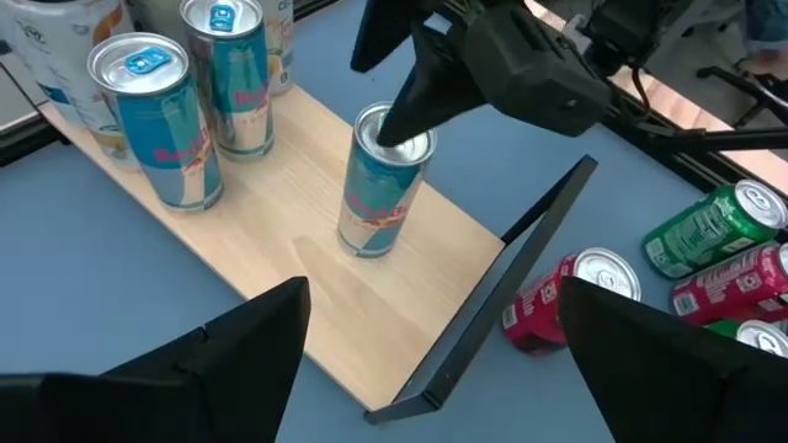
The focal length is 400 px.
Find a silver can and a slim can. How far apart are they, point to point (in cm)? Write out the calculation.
Silver can: at (759, 334), depth ~ 30.1 cm
Slim can: at (736, 217), depth ~ 37.5 cm
Offset across the image ~ 10.2 cm
Depth offset = 37.5 - 30.1 = 7.4 cm
Straight-line distance = sqrt(offset across the image**2 + depth offset**2) = sqrt(10.2**2 + 7.4**2) = 12.6 cm
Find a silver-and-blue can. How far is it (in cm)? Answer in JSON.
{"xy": [225, 35], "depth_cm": 25.7}
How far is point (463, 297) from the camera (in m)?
0.359
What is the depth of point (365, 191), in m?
0.257
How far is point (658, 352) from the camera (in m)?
0.071
